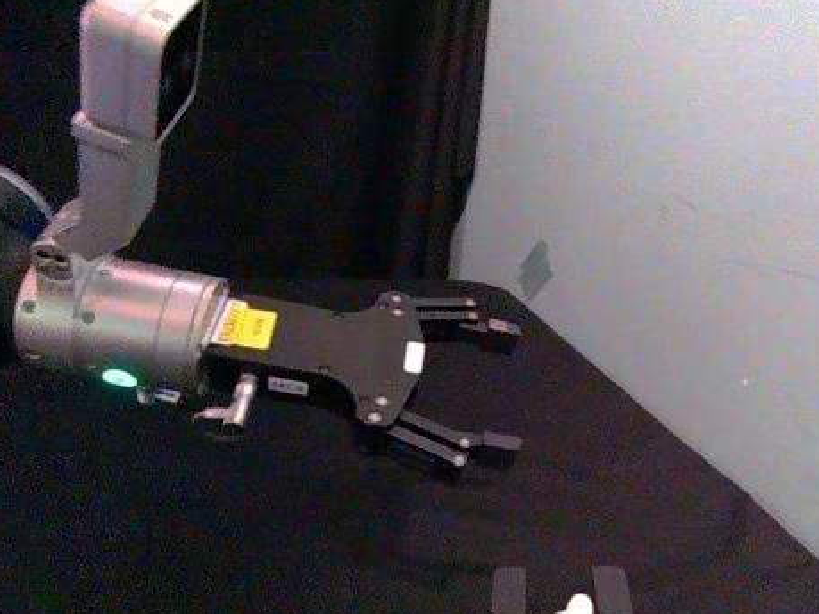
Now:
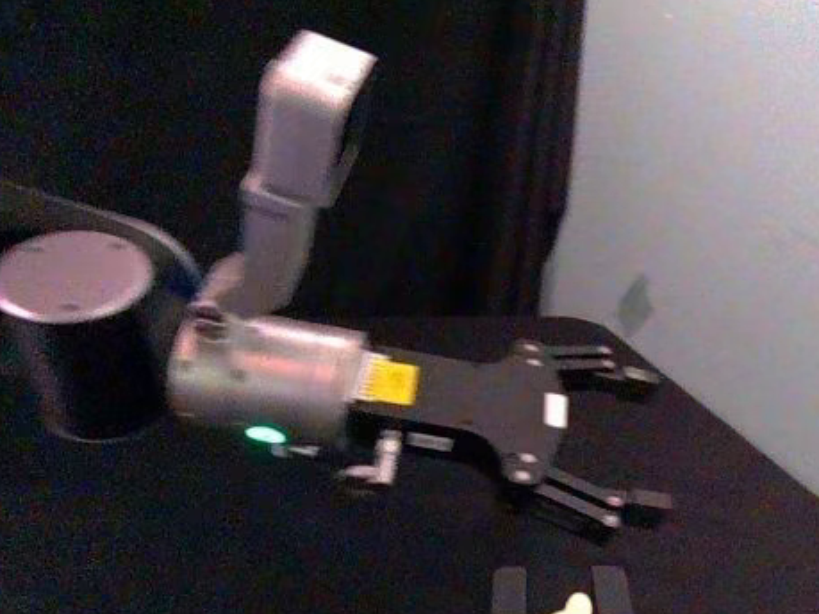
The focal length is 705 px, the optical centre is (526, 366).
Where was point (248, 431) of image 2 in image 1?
[104, 374]
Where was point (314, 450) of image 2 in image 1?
[175, 395]
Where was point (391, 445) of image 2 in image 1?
[247, 388]
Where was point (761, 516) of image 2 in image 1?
[635, 466]
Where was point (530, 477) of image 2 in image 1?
[382, 419]
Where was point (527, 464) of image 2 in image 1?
[380, 407]
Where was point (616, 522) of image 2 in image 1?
[464, 462]
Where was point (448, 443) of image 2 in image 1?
[304, 387]
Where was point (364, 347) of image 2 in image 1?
[222, 292]
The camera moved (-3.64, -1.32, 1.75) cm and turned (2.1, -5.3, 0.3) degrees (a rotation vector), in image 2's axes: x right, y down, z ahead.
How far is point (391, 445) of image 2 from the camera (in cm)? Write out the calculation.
Match in image 1: (247, 388)
Lens distortion: small
With the camera's turn undone = (247, 388) rotated by (-2.1, 5.3, -0.3) degrees = (320, 414)
Parallax in x = 320 - 391 = -71 px
Pixels from centre = 320 - 526 = -206 px
Depth = (focal length * move right - pixels from centre * move ahead) / parallax = (705 * (-3.64) - (-206) * 1.75) / (-71) = (-2566.2 - (-360.5)) / (-71) = -2205.7 / (-71) = 31.1 cm
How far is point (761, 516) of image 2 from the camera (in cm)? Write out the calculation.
Match in image 1: (635, 466)
Lens distortion: small
With the camera's turn undone = (635, 466) rotated by (-2.1, 5.3, -0.3) degrees = (704, 494)
Parallax in x = 704 - 761 = -57 px
Pixels from centre = 704 - 526 = 178 px
Depth = (focal length * move right - pixels from centre * move ahead) / parallax = (705 * (-3.64) - 178 * 1.75) / (-57) = (-2566.2 - 311.5) / (-57) = -2877.7 / (-57) = 50.5 cm
